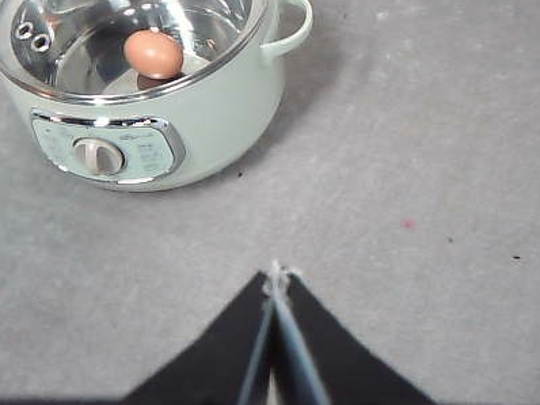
closest to cam between the point at (315, 44) and the point at (88, 237)?
Options: the point at (315, 44) | the point at (88, 237)
-> the point at (88, 237)
Report the depth value at the point at (400, 226).
Options: 39.0 in | 20.3 in
-> 20.3 in
At what distance from the camera does the point at (301, 120) appear?
Options: 10.9 in | 23.1 in | 5.1 in
-> 23.1 in
Measure the straight-line distance from the point at (315, 44) to the point at (483, 101).
Options: 13.7 in | 7.2 in | 3.7 in
-> 7.2 in
Give the depth of the point at (520, 163) relative to the camera.
Options: 21.2 in | 11.5 in | 71.5 in | 38.9 in
-> 21.2 in
Tell me how far into the scene the point at (483, 101) sits, measured from the camera.
Options: 22.8 in | 14.4 in
-> 22.8 in
